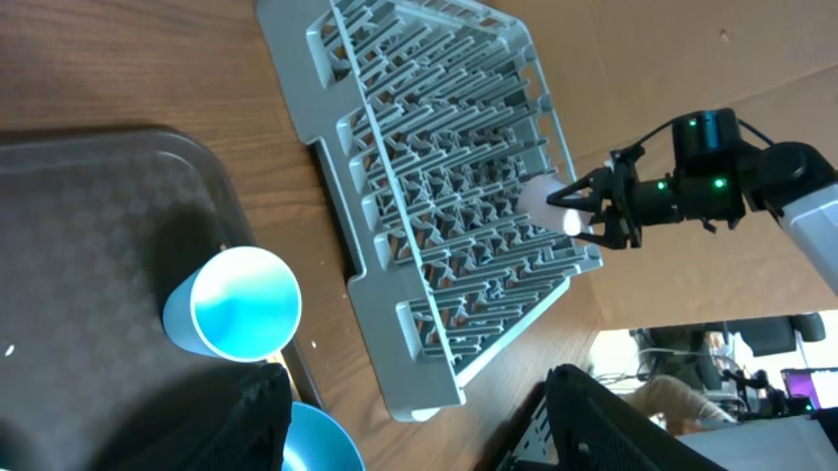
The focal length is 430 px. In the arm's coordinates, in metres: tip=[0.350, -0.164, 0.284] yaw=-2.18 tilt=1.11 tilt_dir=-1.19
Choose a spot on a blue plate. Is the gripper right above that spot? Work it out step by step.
Blue plate: at (321, 450)
Going straight down, the gripper lands at: (90, 398)
Error right in the picture ~ 0.167 m
Error up in the picture ~ -0.038 m
Picture right, in the arm's axes = (cos(yaw), sin(yaw)) = (cos(-2.18), sin(-2.18)) = (-0.572, -0.820)
Picture up, in the arm's axes = (-sin(yaw), cos(yaw)) = (0.820, -0.572)
Move = error right * picture right + error up * picture up = 0.167 * (-0.572, -0.820) + (-0.038) * (0.820, -0.572) = (-0.127, -0.115) m
Target = tip + move = (0.350, -0.164) + (-0.127, -0.115) = (0.223, -0.279) m
Distance to move = sqrt((-0.127)**2 + (-0.115)**2) = 0.171 m
Lined up (within 0.02 m)? 0.171 >= 0.02, so no
